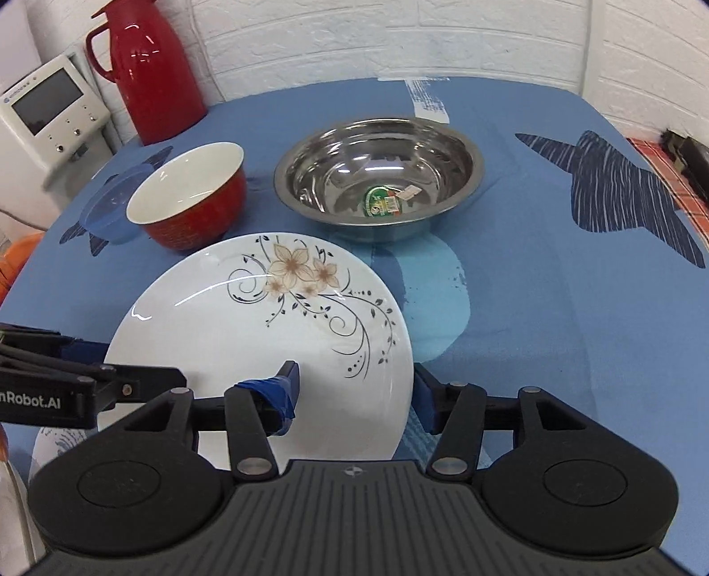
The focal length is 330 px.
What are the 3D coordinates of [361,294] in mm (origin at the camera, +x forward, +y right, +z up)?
(178, 4, -4)

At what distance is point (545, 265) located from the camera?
0.658ft

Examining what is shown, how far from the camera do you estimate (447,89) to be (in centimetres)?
41.6

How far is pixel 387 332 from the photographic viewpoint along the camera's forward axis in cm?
15.9

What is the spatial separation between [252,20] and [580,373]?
0.633m

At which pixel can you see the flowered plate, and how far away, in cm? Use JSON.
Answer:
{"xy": [248, 337], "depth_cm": 19.2}

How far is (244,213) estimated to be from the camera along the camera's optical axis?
0.278 metres

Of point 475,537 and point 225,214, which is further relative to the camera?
point 225,214

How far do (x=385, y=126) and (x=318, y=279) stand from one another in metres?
0.150

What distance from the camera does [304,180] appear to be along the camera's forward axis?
0.240 m

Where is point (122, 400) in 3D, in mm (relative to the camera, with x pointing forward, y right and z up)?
(122, -110, -53)

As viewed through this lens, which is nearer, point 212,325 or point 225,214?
point 212,325

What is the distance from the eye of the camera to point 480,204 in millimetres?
245

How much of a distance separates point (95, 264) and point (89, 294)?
46 millimetres

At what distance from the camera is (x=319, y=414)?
0.151 metres

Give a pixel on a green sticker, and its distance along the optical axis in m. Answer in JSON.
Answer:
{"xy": [381, 204], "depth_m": 0.257}

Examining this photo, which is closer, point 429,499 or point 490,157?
point 429,499

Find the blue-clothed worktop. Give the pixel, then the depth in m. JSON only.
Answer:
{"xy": [534, 310], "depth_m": 0.181}

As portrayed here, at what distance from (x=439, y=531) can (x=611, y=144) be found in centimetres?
45.6

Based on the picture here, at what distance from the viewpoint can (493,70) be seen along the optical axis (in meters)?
0.438
